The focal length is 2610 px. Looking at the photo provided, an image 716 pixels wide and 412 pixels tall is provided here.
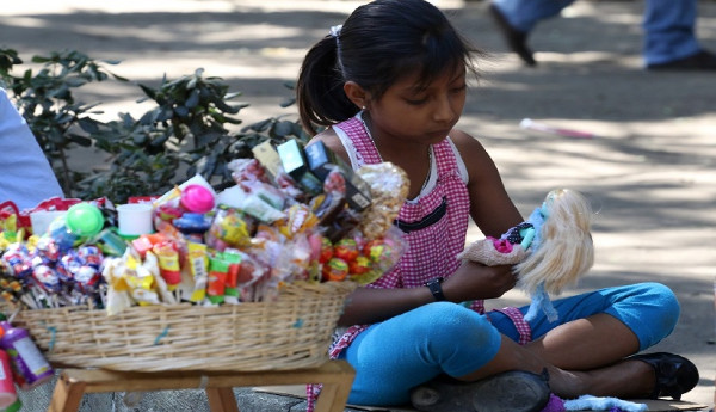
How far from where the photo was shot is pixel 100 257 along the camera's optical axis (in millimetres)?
4465

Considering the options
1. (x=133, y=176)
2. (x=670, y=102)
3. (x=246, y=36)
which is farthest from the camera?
(x=246, y=36)

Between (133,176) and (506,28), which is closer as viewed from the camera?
(133,176)

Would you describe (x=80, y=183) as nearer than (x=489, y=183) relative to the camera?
No

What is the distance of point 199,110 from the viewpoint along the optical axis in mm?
8445

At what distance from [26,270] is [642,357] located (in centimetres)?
232

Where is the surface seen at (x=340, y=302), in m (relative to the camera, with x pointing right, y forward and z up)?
(-0.03, 4.74, -0.18)

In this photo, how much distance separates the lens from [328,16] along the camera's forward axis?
2159 centimetres

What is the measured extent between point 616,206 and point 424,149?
490 cm

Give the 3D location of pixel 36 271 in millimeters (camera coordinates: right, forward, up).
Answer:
(-550, 4473, -112)

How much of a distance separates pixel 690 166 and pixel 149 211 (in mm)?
8255

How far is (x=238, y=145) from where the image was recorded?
805 centimetres

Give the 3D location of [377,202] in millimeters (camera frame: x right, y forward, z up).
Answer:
(35, 4703, 6)

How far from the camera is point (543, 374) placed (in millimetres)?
5996

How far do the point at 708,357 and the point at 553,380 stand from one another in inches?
63.7

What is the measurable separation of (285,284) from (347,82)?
5.26 ft

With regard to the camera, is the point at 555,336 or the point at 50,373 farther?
the point at 555,336

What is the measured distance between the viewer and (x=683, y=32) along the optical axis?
1745 centimetres

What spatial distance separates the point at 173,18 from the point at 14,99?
11963 millimetres

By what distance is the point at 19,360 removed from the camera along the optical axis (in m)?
4.48

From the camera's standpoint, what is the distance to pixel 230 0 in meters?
23.1

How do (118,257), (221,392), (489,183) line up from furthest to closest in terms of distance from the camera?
(489,183), (221,392), (118,257)

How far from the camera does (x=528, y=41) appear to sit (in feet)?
66.0
